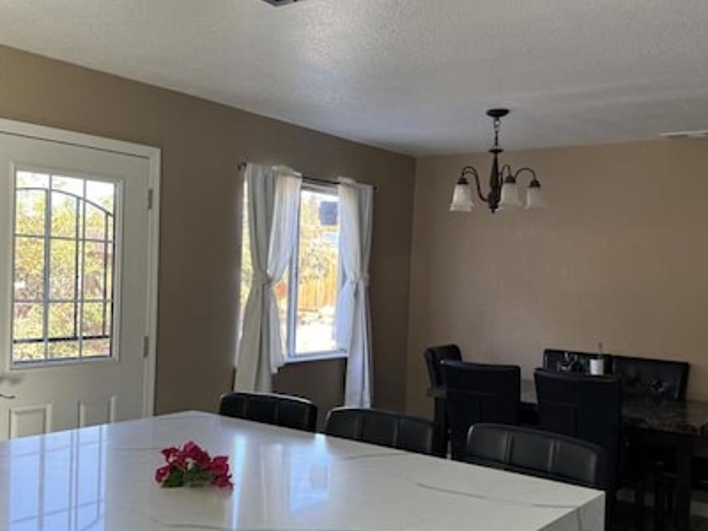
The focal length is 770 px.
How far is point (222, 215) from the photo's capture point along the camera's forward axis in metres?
4.53

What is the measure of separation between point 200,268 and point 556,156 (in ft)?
8.91

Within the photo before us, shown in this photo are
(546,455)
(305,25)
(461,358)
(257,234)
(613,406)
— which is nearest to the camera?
(546,455)

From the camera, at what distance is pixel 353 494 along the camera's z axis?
1869 mm

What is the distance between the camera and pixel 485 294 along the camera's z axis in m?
5.86

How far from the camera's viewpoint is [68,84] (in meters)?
3.72

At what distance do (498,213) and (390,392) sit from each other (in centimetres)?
163

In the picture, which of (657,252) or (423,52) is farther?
(657,252)

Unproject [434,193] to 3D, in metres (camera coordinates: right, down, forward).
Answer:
(0.65, -0.57, 6.18)

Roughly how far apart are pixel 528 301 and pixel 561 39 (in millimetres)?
2865

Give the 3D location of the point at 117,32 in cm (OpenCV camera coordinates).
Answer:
(-97, -95, 320)

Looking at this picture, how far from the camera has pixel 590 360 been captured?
16.6ft

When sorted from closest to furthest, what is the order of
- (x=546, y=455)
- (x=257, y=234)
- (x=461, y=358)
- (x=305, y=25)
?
(x=546, y=455)
(x=305, y=25)
(x=257, y=234)
(x=461, y=358)

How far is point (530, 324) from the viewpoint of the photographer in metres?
5.63

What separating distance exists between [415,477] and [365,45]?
74.7 inches

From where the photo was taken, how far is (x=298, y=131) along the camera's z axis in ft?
16.6

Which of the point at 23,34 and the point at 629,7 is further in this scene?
the point at 23,34

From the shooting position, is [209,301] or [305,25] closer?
[305,25]

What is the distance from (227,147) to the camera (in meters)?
4.56

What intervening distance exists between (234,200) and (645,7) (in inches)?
103

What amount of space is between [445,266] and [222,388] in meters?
2.28

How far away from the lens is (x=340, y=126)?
16.6ft

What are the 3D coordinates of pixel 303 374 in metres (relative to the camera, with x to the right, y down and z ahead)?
(-0.34, 0.75, 5.24)
